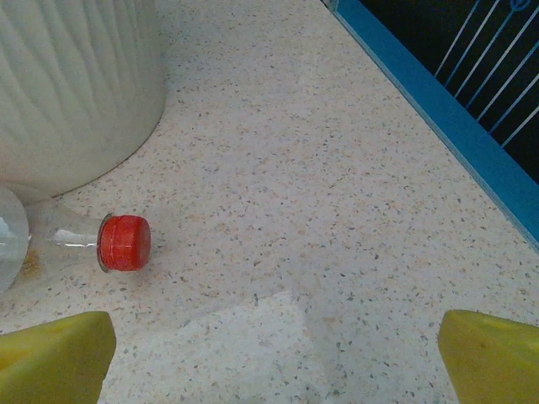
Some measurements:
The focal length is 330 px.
Q1. If this image were displayed mirrored, would the orange cap at x=124, y=246 show up on the left or right half?
A) left
B) right
A1. B) right

Q2. Which side of the image is free of the bottle at x=45, y=239, right or left?
A) left
B) right
A2. B) right

